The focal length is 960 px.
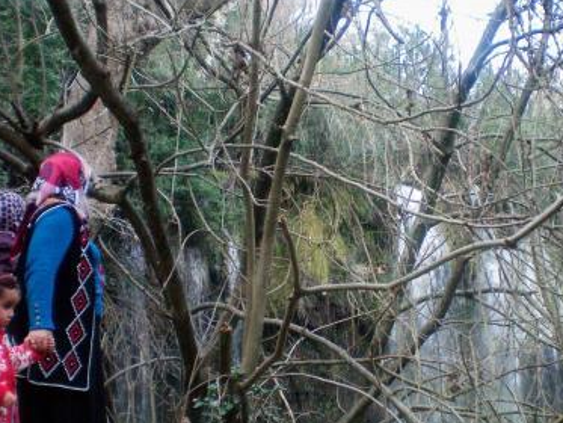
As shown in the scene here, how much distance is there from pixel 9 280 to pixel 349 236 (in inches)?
228

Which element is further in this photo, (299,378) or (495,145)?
(299,378)

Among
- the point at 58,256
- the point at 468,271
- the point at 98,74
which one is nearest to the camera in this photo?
the point at 58,256

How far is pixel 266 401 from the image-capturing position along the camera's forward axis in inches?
319

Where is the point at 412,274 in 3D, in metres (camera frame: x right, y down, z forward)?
(0.85, 0.41, 6.21)

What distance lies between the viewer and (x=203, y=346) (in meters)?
7.61

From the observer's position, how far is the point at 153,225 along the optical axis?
21.8ft

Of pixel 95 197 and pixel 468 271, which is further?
pixel 468 271

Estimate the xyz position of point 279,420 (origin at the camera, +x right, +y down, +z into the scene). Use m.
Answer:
(-0.01, 1.79, 8.20)

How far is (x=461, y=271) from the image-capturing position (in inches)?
320

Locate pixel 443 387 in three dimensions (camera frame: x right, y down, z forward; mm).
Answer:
(1350, 1469, 7999)

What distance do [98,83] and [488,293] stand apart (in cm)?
376

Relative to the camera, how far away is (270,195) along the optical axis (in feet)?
20.8

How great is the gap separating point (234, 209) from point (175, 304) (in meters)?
3.54

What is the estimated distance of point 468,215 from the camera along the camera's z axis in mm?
6583

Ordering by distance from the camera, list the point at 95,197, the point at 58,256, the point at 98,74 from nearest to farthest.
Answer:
1. the point at 58,256
2. the point at 98,74
3. the point at 95,197

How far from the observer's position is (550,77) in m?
6.36

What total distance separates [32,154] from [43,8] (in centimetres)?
425

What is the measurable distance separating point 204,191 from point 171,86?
13.7 feet

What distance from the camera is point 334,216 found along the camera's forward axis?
954 cm

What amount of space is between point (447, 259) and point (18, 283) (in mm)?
2535

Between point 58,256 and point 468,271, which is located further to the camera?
point 468,271

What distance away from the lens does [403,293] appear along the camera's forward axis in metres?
7.71
